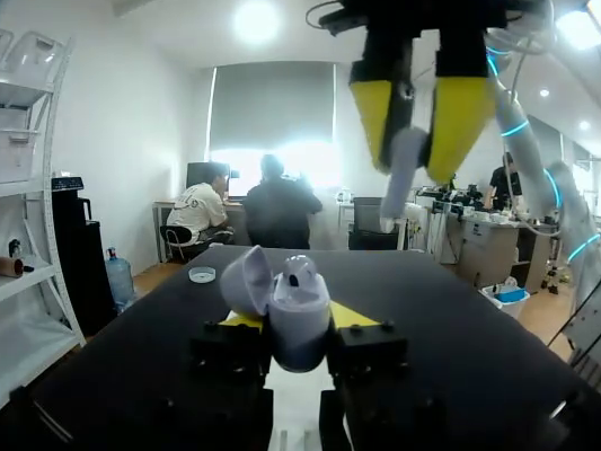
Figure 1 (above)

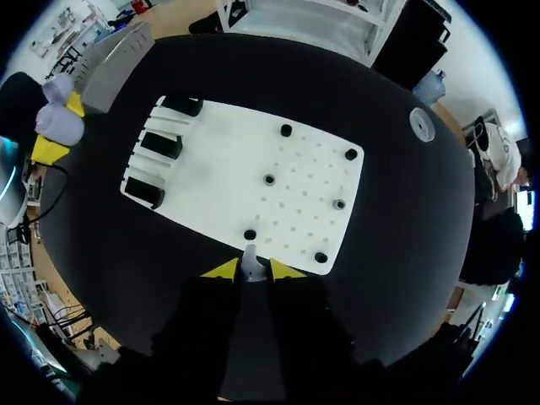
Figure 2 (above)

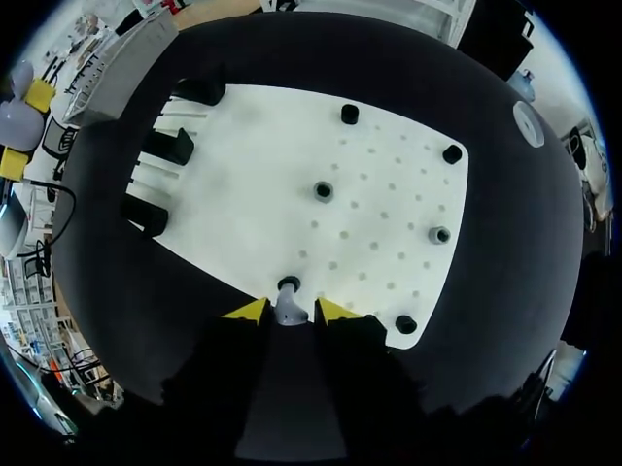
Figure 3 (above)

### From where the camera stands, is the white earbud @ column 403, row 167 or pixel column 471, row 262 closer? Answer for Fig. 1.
the white earbud @ column 403, row 167

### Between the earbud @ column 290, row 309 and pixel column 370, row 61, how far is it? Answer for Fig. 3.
~0.21m

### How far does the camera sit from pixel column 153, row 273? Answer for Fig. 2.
~0.19m

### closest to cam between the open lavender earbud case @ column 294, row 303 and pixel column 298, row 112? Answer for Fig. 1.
the open lavender earbud case @ column 294, row 303

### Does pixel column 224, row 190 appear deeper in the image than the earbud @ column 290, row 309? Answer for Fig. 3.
yes

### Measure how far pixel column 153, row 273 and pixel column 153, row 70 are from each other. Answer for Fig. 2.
~0.35m

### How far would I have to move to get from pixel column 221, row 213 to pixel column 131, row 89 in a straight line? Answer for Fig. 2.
~0.31m

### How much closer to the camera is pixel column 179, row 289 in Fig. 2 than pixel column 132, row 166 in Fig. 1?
1.59m

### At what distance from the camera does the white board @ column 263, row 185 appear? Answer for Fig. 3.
~0.14m

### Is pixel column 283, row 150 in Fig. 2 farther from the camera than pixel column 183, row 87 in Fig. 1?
no

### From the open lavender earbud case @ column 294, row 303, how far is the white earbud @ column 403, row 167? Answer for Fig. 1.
~0.06m

